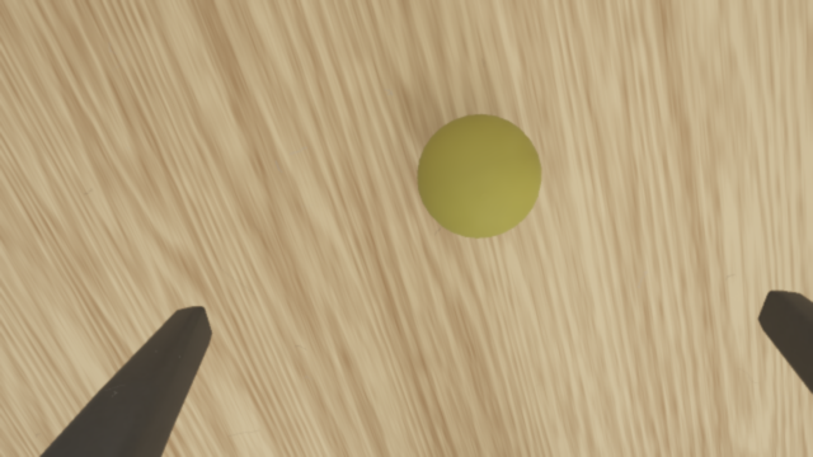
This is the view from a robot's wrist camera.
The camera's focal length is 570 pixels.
Which of the two, the surface at x=624, y=323 or the ball, is closer to the fingers of the gripper?
ball

How far off are the gripper fingertips from the surface at x=784, y=254, in millimeters? Leave out the unit.
193

Figure out the distance from the fingertips to the surface at x=471, y=450. Report lengths in millimeters. Leave out the unit.
199

